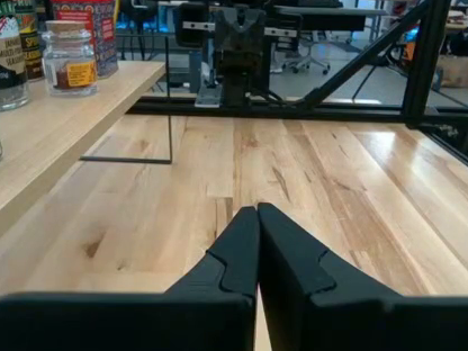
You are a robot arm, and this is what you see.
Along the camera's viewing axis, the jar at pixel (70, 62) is 30 cm out.
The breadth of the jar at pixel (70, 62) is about 4 cm.
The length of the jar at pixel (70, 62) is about 6 cm.
